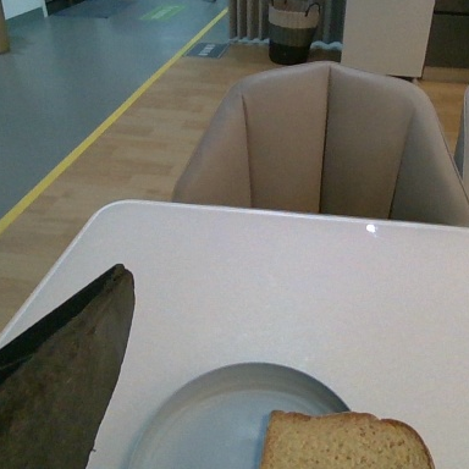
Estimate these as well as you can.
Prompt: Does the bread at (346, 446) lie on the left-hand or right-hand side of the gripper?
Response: right

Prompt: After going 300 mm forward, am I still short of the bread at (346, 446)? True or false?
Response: false

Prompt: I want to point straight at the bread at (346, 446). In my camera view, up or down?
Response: down

